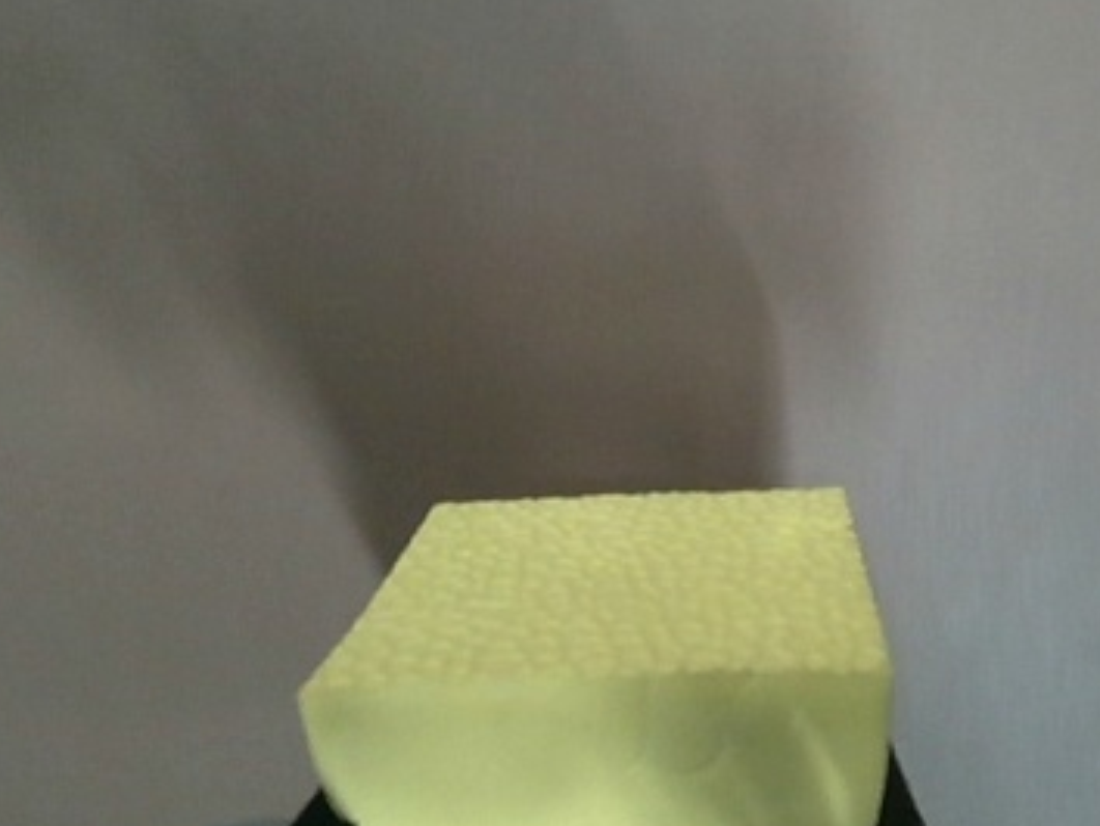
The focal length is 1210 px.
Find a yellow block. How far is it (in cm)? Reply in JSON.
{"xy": [595, 725], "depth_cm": 11.7}
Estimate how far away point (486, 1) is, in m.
0.18
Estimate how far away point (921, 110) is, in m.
0.19
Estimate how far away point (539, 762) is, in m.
0.12
